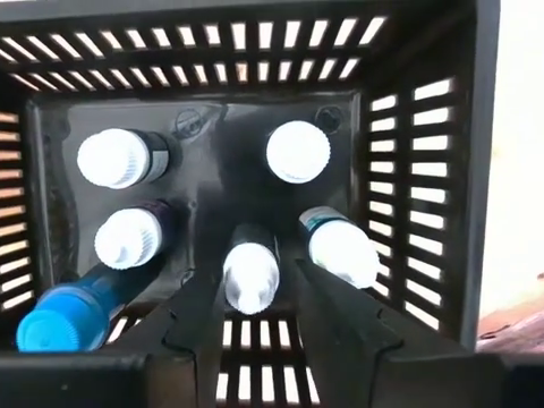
Of right or left, which half of the picture contains the small white bottle seen at [122, 158]?
a) right
b) left
Answer: b)
Taking the gripper as zero, is the small white bottle seen at [122, 158]'s sideways error toward the camera's left or right?
a) right
b) left
Answer: b)
